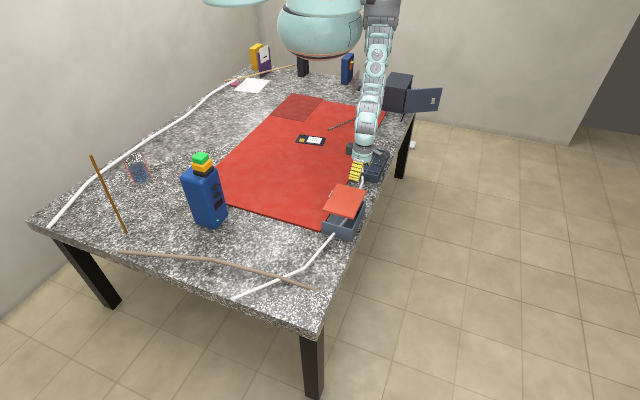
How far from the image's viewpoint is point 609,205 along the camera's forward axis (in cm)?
257.9

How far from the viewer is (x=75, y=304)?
2.012 meters

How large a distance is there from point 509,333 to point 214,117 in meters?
2.059

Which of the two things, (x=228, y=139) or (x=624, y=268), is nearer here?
(x=228, y=139)

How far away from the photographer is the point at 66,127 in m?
2.018

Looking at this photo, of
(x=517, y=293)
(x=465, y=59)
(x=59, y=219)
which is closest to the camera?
(x=59, y=219)

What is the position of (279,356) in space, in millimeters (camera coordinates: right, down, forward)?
(-205, 790, 1779)

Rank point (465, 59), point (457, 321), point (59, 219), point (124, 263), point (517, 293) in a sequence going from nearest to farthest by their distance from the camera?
point (124, 263) < point (59, 219) < point (457, 321) < point (517, 293) < point (465, 59)

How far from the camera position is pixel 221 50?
3111 mm

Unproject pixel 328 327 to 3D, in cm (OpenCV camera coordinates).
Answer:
(4.6, 68.5, 189.2)

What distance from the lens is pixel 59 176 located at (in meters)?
2.050

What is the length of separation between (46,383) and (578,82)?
4.000 m

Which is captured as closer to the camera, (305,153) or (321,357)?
(321,357)

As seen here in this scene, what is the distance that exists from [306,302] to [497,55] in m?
2.761

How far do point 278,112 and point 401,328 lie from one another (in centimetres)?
142.8

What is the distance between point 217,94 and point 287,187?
1.141m

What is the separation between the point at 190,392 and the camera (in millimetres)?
1657

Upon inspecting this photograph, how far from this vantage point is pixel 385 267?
218.4 cm

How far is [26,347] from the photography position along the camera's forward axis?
1.827 meters

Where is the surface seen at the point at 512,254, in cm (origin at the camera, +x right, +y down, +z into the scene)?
(123.0, 34.8, 224.9)

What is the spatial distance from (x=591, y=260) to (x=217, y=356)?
229.8 centimetres

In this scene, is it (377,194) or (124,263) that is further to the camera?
(377,194)

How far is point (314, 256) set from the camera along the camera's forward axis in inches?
51.37
